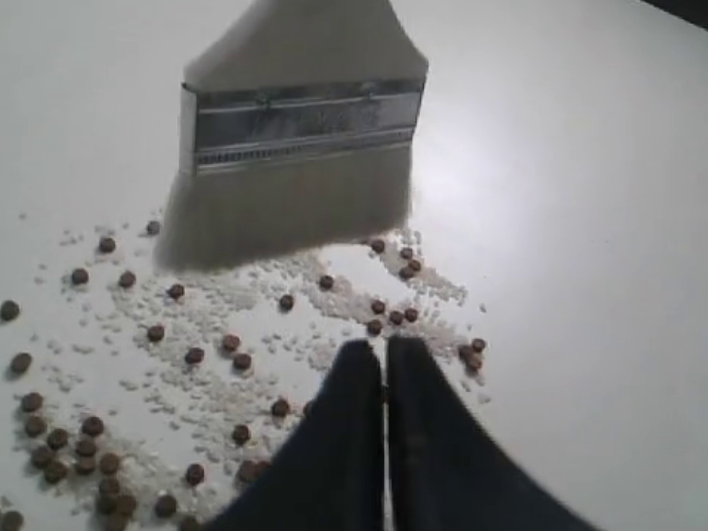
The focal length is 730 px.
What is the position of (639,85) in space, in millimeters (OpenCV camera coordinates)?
(272, -171, 677)

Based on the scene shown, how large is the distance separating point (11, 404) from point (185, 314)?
0.081 metres

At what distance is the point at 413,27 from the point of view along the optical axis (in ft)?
2.029

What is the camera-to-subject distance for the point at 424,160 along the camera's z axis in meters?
0.489

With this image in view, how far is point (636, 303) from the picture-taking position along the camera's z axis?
45.4cm

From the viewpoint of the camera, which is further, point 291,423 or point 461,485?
point 291,423

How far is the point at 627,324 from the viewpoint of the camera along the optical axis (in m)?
0.438

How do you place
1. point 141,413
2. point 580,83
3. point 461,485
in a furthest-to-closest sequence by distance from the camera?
point 580,83 > point 141,413 > point 461,485

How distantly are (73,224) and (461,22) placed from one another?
1.398ft

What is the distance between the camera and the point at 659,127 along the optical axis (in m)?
0.630

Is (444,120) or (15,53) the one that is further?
(444,120)

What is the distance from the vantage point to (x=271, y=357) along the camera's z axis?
0.346 metres

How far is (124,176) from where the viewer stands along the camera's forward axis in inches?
15.53

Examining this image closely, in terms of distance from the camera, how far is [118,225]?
1.217 feet

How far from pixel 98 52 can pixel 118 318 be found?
0.210 meters

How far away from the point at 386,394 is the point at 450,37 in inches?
22.64

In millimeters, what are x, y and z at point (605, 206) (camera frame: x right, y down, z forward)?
(181, -42, 518)

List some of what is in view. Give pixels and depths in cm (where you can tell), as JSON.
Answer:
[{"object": "brush", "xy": [303, 98]}, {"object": "beans", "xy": [194, 354], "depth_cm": 33.2}]
